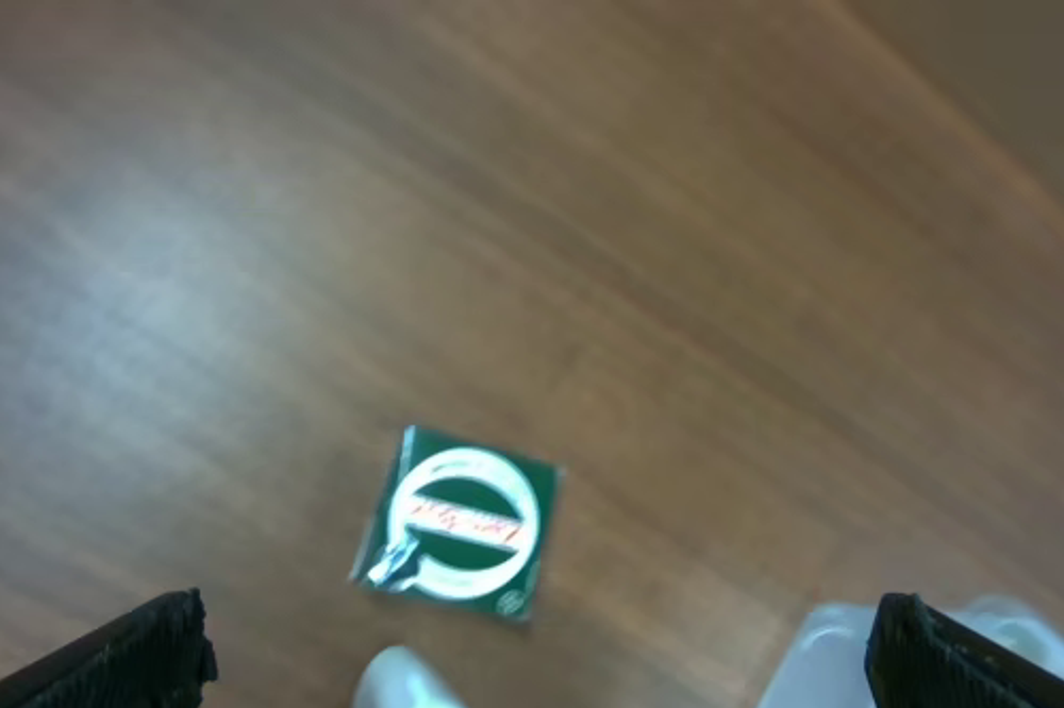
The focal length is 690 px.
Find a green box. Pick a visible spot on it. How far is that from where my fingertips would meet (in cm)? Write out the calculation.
Where the fingertips would meet: at (534, 628), depth ≈ 9.5 cm
Green box: at (452, 545), depth ≈ 25.8 cm
Forward = object depth - fingertip depth = 25.8 - 9.5 = 16.3 cm
Right of the fingertips ≈ -3.2 cm
Down from the fingertips ≈ 2.6 cm
Straight-line distance = √(forward² + right² + down²) = √(16.3² + (-3.2)² + 2.6²) = 16.8 cm
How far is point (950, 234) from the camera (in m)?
0.40
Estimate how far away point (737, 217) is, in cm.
36.1
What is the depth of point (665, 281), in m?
0.34
